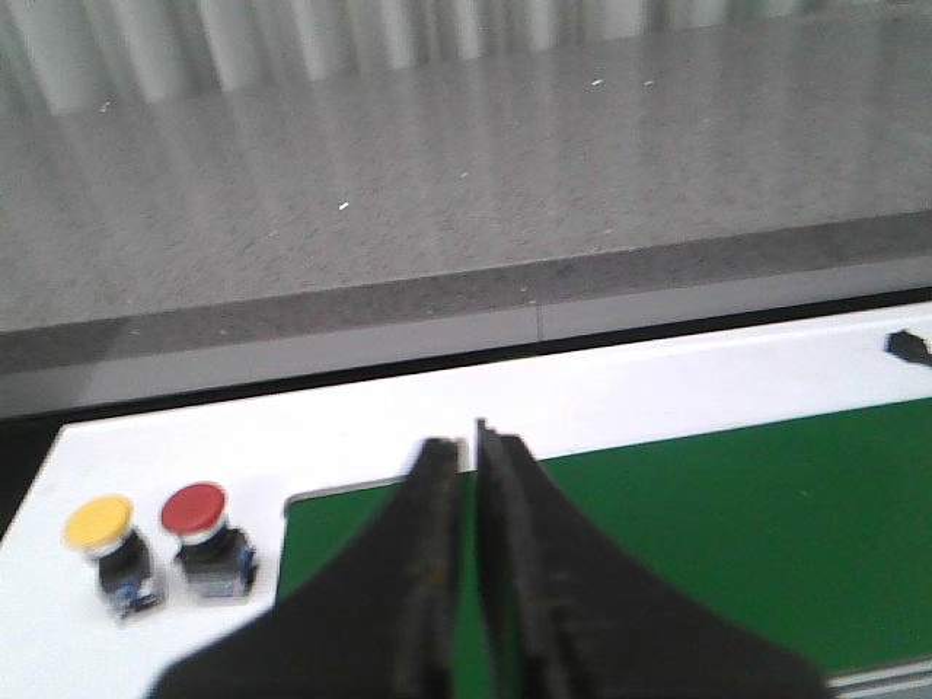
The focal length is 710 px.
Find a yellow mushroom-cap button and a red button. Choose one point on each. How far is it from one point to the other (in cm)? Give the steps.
Yellow mushroom-cap button: pixel (98, 523), depth ≈ 42.1 cm
Red button: pixel (192, 510), depth ≈ 42.1 cm
Offset across the image ≈ 5.6 cm
Depth offset = 42.1 − 42.1 = 0.0 cm
Straight-line distance = √(offset across the image² + depth offset²) = √(5.6² + 0.0²) = 5.6 cm
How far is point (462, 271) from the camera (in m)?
0.565
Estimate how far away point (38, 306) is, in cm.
59.4
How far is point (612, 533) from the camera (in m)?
0.378
